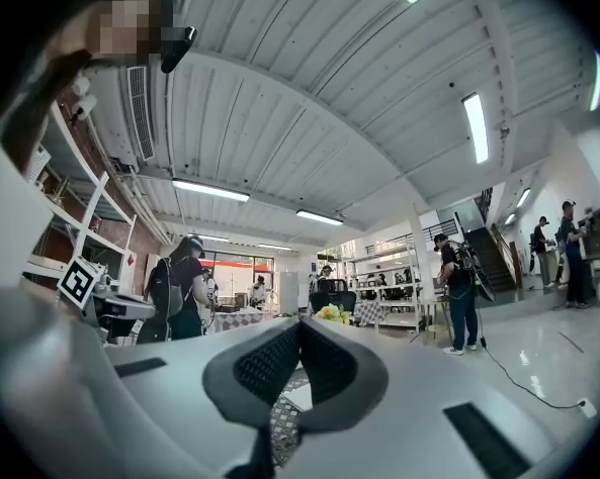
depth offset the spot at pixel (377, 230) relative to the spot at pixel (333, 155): 6.7 feet
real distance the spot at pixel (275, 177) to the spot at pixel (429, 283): 12.7 feet
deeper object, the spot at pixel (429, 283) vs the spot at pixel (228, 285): The spot at pixel (228, 285)
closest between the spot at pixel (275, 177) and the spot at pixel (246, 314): The spot at pixel (246, 314)
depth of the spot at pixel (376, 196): 9.8 feet
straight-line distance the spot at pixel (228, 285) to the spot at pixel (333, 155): 16.4 feet
